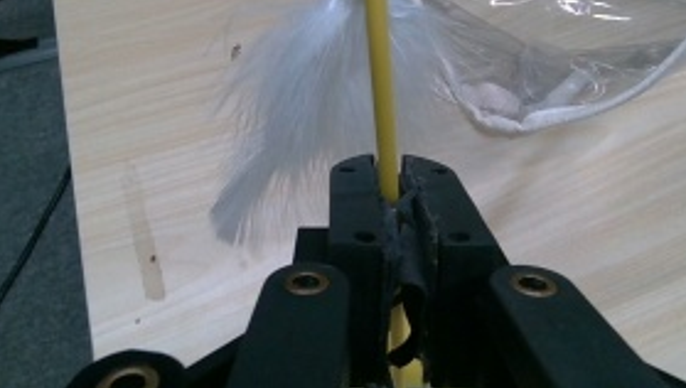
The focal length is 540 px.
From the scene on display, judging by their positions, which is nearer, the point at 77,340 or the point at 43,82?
the point at 77,340

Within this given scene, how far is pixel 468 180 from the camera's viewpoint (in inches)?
11.79

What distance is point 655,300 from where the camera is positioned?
0.26 metres

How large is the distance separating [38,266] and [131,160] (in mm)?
794

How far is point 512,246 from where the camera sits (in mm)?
277

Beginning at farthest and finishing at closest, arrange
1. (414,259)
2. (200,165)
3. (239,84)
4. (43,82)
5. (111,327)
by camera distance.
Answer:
(43,82) > (239,84) > (200,165) > (111,327) > (414,259)

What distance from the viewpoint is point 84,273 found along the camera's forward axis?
271 mm

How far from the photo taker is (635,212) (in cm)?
28.7

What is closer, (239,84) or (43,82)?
(239,84)

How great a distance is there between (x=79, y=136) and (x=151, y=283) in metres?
0.11

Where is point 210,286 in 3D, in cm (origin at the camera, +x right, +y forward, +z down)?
(-6.6, 26.7, 4.6)

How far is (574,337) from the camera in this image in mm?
63

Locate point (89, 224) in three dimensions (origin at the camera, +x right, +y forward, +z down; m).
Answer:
(-0.136, 0.286, 0.016)

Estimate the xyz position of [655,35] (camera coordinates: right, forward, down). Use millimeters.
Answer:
(214, 361, -109)

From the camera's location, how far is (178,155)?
310 millimetres

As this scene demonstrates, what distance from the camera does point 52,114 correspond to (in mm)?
1151

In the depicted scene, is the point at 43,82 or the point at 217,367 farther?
the point at 43,82

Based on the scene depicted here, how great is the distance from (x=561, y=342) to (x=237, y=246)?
0.23 meters

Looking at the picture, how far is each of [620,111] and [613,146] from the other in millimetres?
29

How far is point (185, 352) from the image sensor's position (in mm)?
250

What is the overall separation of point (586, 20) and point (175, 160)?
29.2 centimetres

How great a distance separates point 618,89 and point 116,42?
0.33 metres

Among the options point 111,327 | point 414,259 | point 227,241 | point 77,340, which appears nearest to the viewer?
point 414,259
